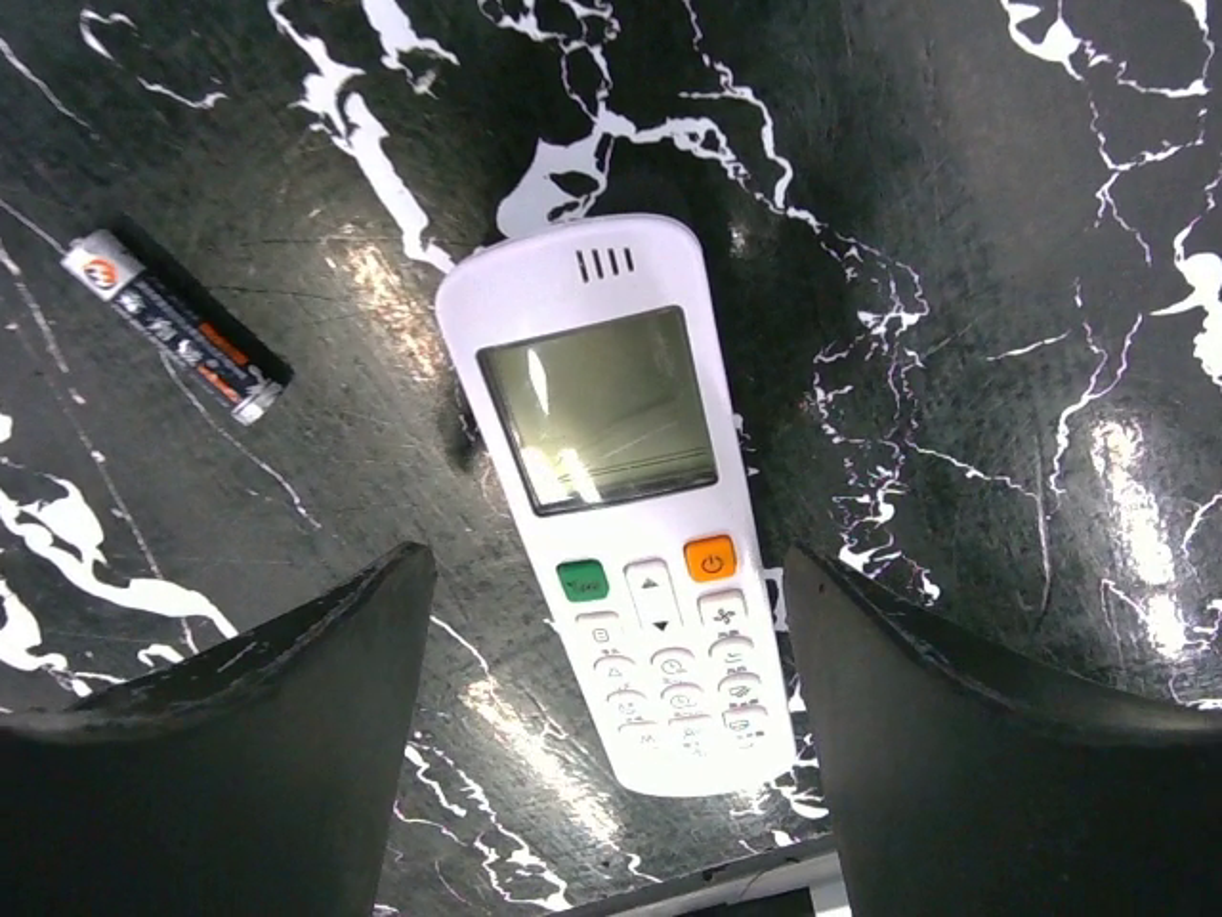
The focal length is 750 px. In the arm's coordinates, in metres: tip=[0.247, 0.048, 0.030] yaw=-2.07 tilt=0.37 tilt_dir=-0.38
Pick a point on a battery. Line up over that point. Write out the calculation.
Battery: pixel (100, 262)
Going straight down, the gripper lands at: (610, 559)
Gap right in the picture ≈ -0.091 m
Gap up in the picture ≈ 0.059 m
Picture right, in the arm's axes = (cos(yaw), sin(yaw)) = (cos(-2.07), sin(-2.07)) = (-0.479, -0.878)
Picture up, in the arm's axes = (-sin(yaw), cos(yaw)) = (0.878, -0.479)
Move = gap right × picture right + gap up × picture up = -0.091 × (-0.479, -0.878) + 0.059 × (0.878, -0.479) = (0.095, 0.052) m
Goal = tip + move = (0.247, 0.048) + (0.095, 0.052) = (0.342, 0.100) m
Distance to move = √(0.095² + 0.052²) = 0.108 m
Lined up already (within 0.02 m)? 0.108 ≥ 0.02, so no
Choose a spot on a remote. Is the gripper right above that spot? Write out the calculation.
Remote: pixel (579, 329)
Going straight down, the gripper lands at: (610, 559)
Gap right in the picture ≈ -0.004 m
Gap up in the picture ≈ 0.049 m
Picture right, in the arm's axes = (cos(yaw), sin(yaw)) = (cos(-2.07), sin(-2.07)) = (-0.479, -0.878)
Picture up, in the arm's axes = (-sin(yaw), cos(yaw)) = (0.878, -0.479)
Move = gap right × picture right + gap up × picture up = -0.004 × (-0.479, -0.878) + 0.049 × (0.878, -0.479) = (0.045, -0.020) m
Goal = tip + move = (0.247, 0.048) + (0.045, -0.020) = (0.292, 0.028) m
Distance to move = √(0.045² + (-0.020)²) = 0.049 m
Lined up (within 0.02 m)? 0.049 ≥ 0.02, so no
